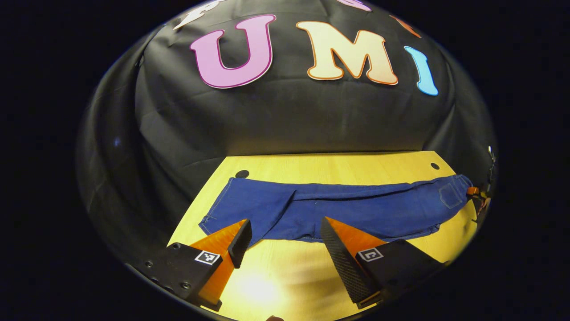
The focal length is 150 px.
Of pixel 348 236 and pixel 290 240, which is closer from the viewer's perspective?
pixel 348 236

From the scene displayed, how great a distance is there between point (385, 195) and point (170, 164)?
3.140 ft

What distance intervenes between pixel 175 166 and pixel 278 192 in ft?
2.01

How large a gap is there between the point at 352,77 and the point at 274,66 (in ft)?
0.79

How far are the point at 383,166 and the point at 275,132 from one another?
1.441ft

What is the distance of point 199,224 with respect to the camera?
325mm

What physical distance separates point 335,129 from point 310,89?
0.605 ft

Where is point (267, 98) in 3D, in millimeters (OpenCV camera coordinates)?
(-56, -230, 408)

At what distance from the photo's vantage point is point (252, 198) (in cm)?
40.5

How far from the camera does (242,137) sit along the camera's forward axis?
1.754 feet

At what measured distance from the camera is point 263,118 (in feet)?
1.53

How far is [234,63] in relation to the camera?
31.5 centimetres

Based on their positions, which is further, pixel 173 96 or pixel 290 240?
pixel 173 96

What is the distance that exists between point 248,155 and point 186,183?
46.6 centimetres

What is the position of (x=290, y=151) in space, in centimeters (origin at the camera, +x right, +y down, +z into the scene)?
(2.0, -5.3, 57.3)

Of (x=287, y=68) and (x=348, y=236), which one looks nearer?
(x=348, y=236)

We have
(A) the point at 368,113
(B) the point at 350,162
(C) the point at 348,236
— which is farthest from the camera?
(B) the point at 350,162

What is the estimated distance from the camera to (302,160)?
1.811ft

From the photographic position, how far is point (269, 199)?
0.40 meters

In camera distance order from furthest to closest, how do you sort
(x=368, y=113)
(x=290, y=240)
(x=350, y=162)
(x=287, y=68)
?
(x=350, y=162) > (x=368, y=113) > (x=287, y=68) > (x=290, y=240)

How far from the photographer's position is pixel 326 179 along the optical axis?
441 mm

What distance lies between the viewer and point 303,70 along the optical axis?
331 mm

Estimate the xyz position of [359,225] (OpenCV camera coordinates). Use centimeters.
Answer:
(17.6, 16.8, 27.6)
